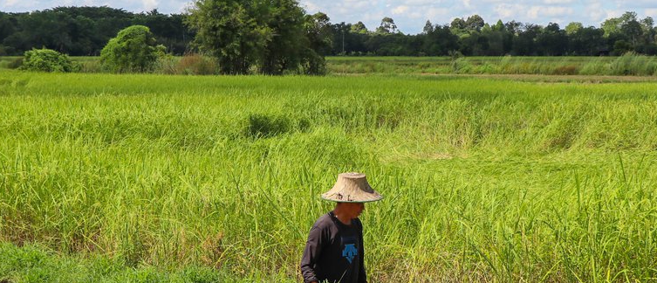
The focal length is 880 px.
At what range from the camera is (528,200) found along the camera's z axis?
7.33m

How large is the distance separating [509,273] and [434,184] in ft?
6.88

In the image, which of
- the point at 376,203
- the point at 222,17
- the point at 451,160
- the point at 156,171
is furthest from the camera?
the point at 222,17

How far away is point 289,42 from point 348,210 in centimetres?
3497

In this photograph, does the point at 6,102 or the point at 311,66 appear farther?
the point at 311,66

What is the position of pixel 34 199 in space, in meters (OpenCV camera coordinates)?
(-2.80, 0.55, 8.44)

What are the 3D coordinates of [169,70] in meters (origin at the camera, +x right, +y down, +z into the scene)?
(-7.56, -3.39, 42.05)

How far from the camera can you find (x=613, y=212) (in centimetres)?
631

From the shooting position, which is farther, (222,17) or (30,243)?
(222,17)

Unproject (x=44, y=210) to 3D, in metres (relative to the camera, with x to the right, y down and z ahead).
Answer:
(-2.65, 0.65, 8.28)

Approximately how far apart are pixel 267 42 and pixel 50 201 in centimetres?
3076

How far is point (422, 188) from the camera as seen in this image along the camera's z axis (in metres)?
7.98

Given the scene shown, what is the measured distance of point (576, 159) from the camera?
41.8 feet

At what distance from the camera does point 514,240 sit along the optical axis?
6.19 metres

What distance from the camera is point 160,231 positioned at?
24.4ft

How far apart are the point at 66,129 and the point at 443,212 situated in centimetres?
798

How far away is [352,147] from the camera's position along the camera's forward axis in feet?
40.7

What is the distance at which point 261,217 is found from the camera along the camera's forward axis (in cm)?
735

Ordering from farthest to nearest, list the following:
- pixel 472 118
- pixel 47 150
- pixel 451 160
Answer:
pixel 472 118 → pixel 451 160 → pixel 47 150

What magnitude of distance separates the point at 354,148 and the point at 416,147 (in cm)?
284

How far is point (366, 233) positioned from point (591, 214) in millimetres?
1696

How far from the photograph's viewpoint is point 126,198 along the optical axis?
26.6 ft

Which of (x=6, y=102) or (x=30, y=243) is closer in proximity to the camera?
(x=30, y=243)
